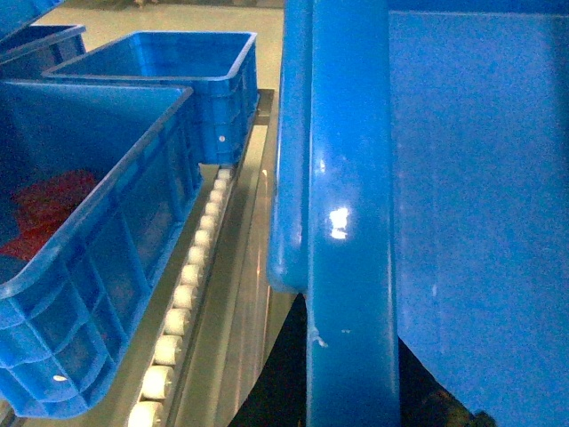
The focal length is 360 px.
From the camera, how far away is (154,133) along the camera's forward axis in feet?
1.337

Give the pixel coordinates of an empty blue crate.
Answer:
[191, 71]

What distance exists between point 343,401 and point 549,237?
218mm

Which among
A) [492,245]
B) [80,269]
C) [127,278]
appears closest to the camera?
[492,245]

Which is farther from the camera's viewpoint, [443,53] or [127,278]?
[127,278]

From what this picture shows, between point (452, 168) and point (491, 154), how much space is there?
2.7 cm

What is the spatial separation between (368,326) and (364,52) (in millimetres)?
51

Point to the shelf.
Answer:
(236, 294)

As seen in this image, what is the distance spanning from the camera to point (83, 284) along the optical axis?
29.1cm

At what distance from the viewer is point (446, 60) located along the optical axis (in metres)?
0.245

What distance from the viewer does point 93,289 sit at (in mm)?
307

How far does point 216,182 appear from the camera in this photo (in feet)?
2.079

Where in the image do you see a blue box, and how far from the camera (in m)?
[98,249], 0.314 m

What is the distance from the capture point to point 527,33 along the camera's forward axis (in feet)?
0.809

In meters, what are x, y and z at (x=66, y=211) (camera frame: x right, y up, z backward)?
(-0.322, 0.015, -0.506)

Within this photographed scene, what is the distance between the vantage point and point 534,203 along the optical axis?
224 mm

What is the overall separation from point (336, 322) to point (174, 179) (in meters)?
0.466

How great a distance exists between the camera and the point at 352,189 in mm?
65

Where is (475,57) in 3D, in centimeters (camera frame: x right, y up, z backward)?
(12.6, 11.4, -24.5)

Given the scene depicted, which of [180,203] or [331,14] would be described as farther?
[180,203]
